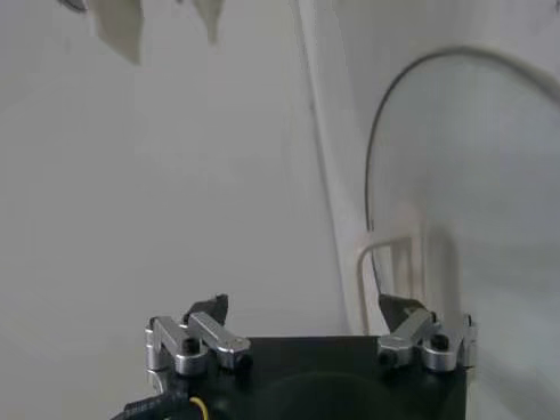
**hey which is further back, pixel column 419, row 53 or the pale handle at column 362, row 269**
the pale handle at column 362, row 269

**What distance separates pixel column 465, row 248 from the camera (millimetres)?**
about 227 mm

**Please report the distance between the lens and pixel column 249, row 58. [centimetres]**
about 53.7 cm

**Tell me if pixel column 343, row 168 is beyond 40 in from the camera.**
no

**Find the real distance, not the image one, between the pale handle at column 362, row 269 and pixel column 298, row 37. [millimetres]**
about 336 mm

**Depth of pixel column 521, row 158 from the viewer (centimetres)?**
about 17.1 cm

